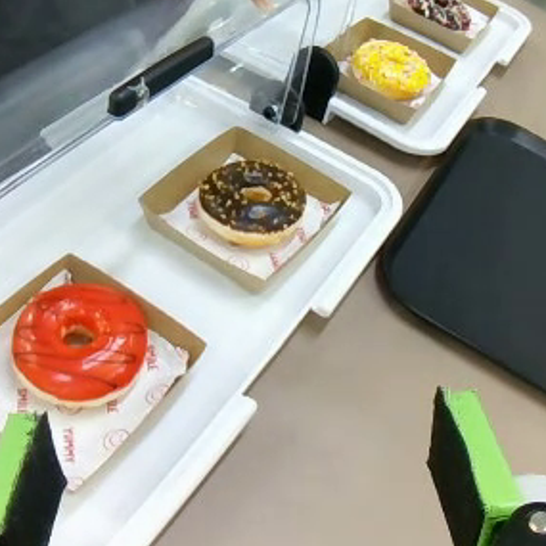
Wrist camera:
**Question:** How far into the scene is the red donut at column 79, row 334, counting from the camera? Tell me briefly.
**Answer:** 46.5 centimeters from the camera.

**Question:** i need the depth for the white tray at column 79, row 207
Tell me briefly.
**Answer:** Depth: 59.3 centimeters.

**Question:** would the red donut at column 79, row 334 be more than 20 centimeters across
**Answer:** No.

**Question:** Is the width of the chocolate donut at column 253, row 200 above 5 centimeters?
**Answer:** Yes.

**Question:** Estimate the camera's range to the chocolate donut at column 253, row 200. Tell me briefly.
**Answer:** Approximately 58.5 centimeters.

